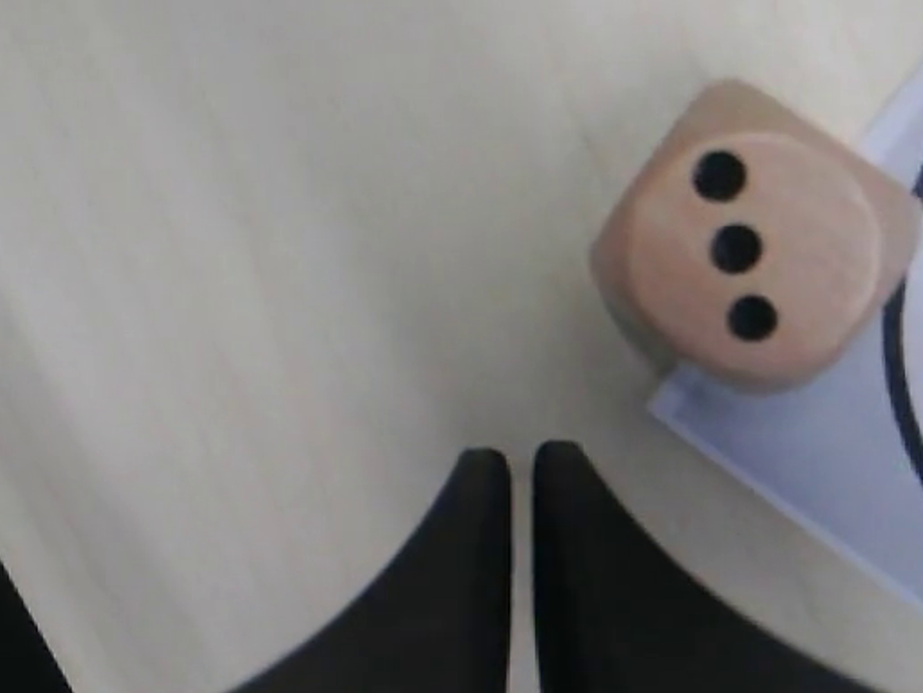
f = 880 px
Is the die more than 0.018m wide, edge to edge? yep
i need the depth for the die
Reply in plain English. About 0.099m from the camera.
